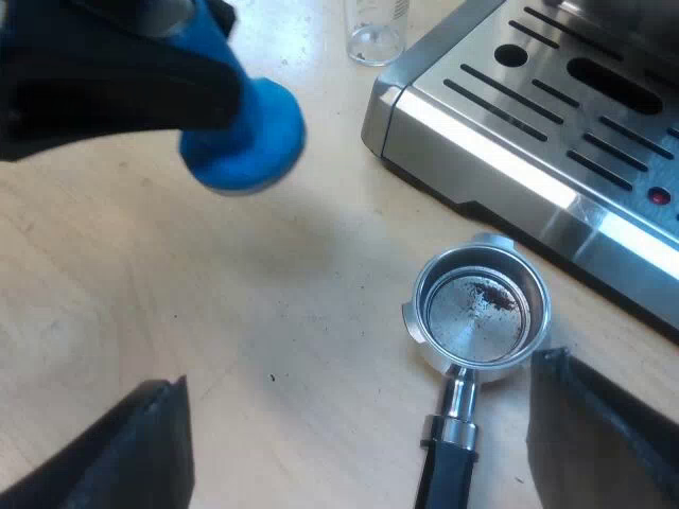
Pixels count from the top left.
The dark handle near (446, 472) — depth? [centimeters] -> That's 28.0 centimeters.
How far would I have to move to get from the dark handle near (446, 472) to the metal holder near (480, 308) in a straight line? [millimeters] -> Close to 76 millimeters.
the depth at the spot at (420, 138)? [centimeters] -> Estimated at 36.0 centimeters.
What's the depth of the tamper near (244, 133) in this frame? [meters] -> About 0.237 meters.
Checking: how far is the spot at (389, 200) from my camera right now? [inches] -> 15.4 inches from the camera.
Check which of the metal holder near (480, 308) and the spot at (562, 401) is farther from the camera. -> It would be the metal holder near (480, 308).
